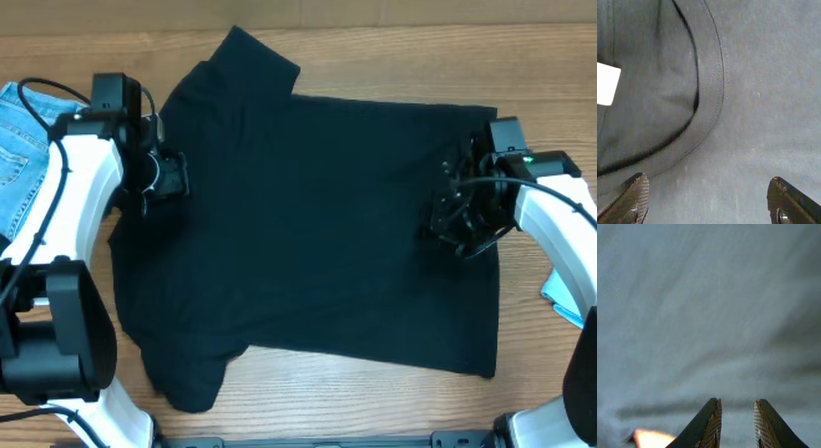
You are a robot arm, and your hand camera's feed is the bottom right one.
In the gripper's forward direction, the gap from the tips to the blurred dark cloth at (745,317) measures 3.4 in.
